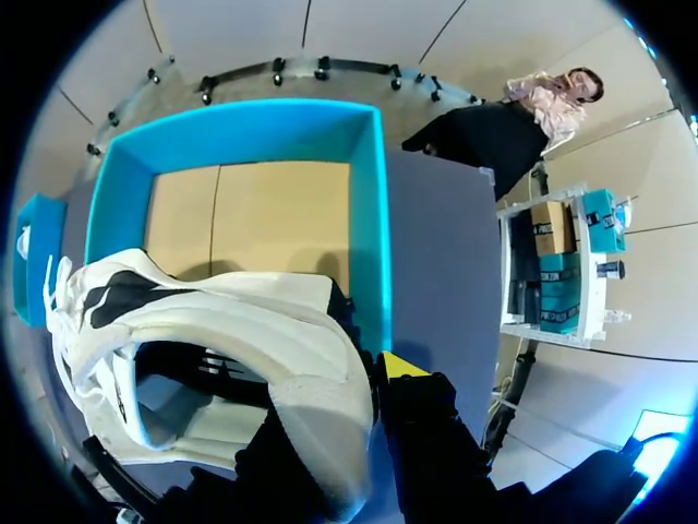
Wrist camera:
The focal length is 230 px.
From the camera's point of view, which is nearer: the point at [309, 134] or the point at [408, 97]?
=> Going with the point at [309, 134].
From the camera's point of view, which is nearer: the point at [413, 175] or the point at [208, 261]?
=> Going with the point at [208, 261].
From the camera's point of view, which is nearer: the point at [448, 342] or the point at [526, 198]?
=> Going with the point at [448, 342].
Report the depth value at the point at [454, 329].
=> The depth is 38.1 centimeters.
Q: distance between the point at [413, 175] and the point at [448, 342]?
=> Somewhere around 30.3 centimeters.
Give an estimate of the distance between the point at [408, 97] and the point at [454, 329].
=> ~163.7 centimeters
